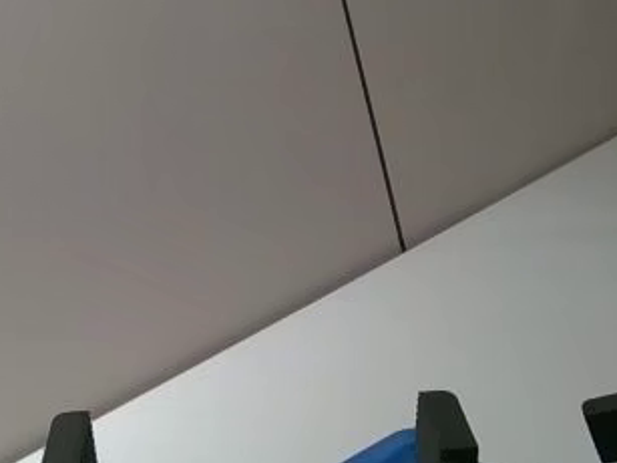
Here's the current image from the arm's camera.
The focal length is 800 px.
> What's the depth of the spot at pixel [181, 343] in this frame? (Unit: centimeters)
About 57.8 centimeters from the camera.
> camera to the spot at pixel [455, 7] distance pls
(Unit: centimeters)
Approximately 64.1 centimeters.
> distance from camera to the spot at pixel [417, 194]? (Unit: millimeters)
The depth is 666 millimeters.
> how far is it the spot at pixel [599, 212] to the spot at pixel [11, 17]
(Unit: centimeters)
That's roughly 46.4 centimeters.
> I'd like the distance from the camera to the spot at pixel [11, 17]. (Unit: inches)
18.1 inches or so.
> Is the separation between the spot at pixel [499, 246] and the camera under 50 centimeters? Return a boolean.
False
